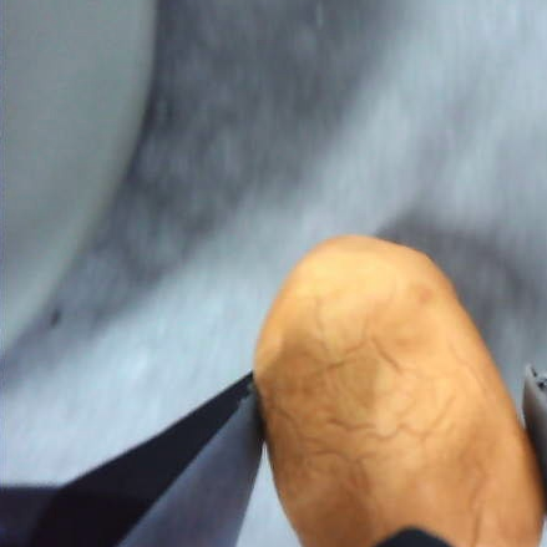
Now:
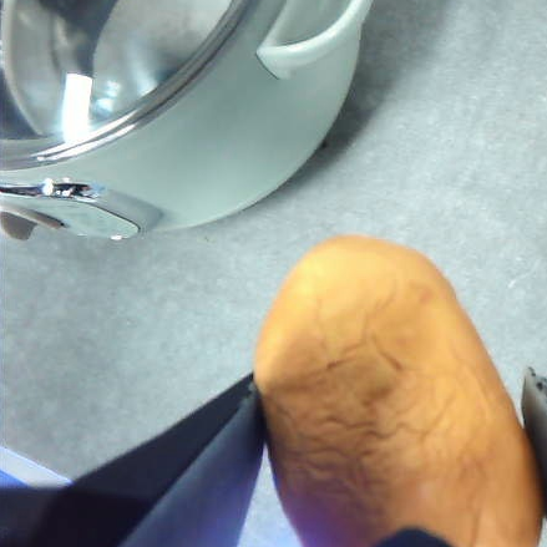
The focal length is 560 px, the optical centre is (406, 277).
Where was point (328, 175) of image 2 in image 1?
[59, 380]
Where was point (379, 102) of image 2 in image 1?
[188, 252]
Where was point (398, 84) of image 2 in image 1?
[233, 222]
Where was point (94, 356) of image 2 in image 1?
out of view
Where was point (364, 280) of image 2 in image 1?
moved
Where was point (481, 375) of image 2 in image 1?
moved
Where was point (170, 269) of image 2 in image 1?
out of view
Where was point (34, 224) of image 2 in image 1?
out of view
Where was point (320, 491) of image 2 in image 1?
moved
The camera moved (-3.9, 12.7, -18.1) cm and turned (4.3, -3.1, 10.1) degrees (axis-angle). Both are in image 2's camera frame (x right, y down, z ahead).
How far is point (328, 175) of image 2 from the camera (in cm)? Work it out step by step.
Match in image 1: (59, 380)
Lens distortion: small
Without the rotation = (59, 380) rotated by (-4.3, 3.1, -10.1) degrees = (119, 477)
Shift in y = 477 - 175 = 302 px
Pixels from centre = 477 - 277 = 200 px
Depth = (focal length × move down - pixels from centre × move ahead) / shift = (560 × 12.7 - 200 × (-18.1)) / 302 = (7112 - (-3620)) / 302 = 10732 / 302 = 35.5 cm
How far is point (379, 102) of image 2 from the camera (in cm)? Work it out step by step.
Match in image 1: (188, 252)
Lens distortion: small
Without the rotation = (188, 252) rotated by (-4.3, 3.1, -10.1) degrees = (224, 329)
Shift in y = 329 - 102 = 227 px
Pixels from centre = 329 - 277 = 52 px
Depth = (focal length × move down - pixels from centre × move ahead) / shift = (560 × 12.7 - 52 × (-18.1)) / 227 = (7112 - (-941.2)) / 227 = 8053.2 / 227 = 35.5 cm
